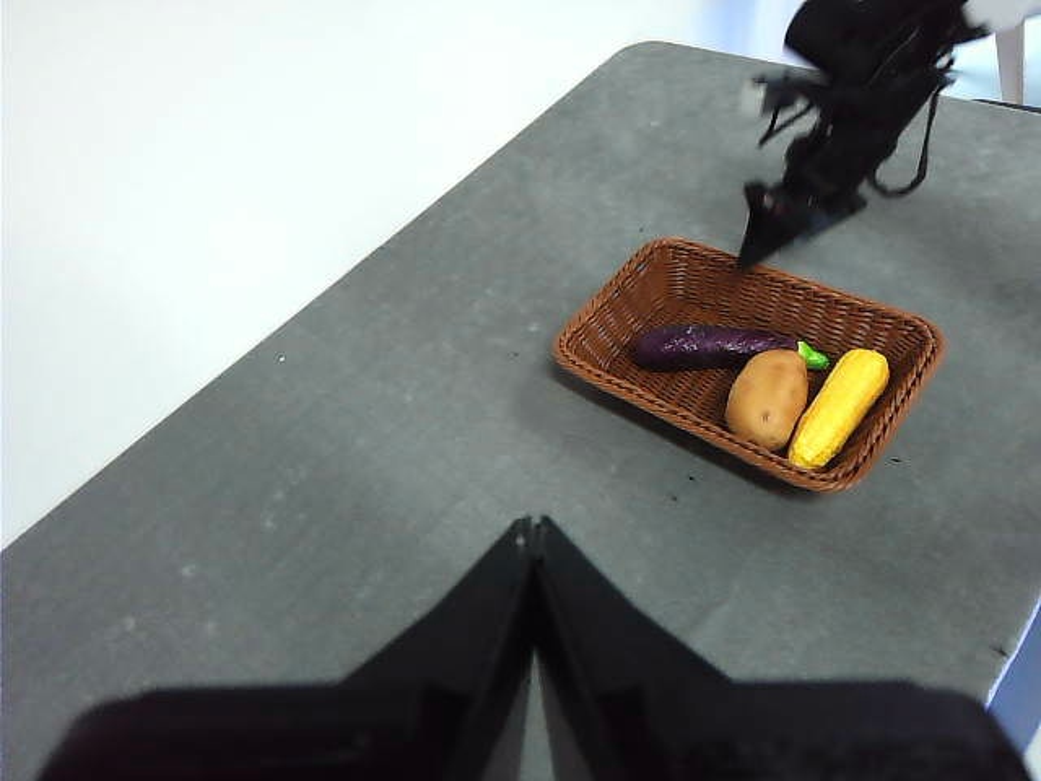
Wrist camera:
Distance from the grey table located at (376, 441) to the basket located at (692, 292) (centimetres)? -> 35.2 cm.
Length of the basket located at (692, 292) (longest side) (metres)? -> 0.287 m.
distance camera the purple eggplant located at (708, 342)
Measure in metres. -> 0.661 m.
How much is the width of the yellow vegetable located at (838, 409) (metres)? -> 0.038 m.
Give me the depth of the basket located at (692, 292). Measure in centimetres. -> 74.7 cm.
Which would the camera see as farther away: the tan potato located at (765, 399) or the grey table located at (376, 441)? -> The grey table.
